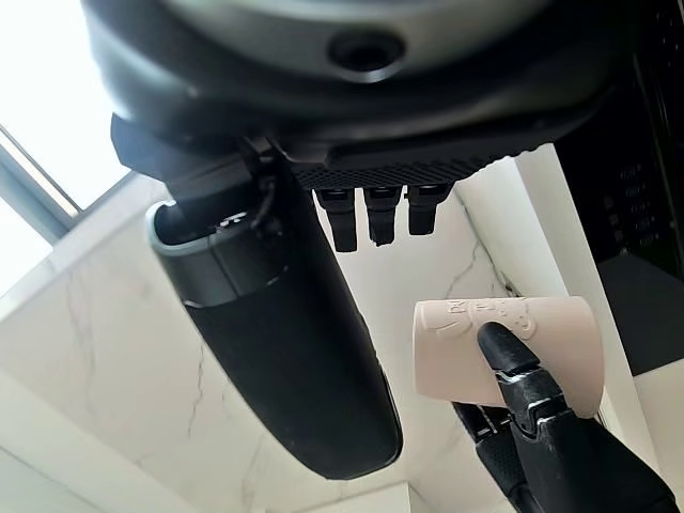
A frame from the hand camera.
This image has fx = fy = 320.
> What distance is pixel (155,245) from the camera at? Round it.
around 0.08 m
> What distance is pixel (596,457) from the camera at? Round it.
around 0.18 m
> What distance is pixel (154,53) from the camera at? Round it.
around 0.04 m
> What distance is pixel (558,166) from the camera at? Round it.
around 0.35 m
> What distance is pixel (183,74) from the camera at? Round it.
around 0.04 m
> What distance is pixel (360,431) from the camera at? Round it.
around 0.09 m
